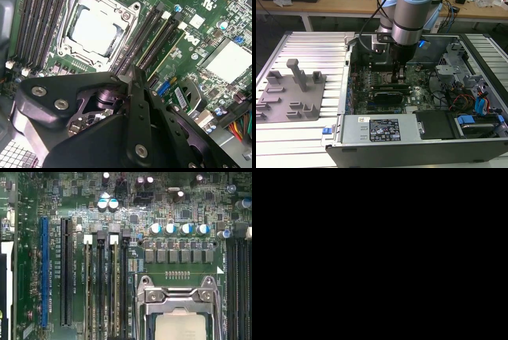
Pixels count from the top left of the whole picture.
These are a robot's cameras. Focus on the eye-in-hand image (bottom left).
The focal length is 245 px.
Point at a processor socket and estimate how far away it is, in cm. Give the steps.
Pixel: (180, 335)
Edges: (135, 325), (220, 326)
Span in pixels = √((220 - 135)² + (326 - 325)²) = 85 px
Actual span ≈ 7.3 cm
Depth = focal length × actual span / span in pixels = 245 × 7.3 / 85 = 21.0 cm
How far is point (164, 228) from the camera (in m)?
0.213
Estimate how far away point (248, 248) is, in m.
0.211
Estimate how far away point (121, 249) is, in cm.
20.7
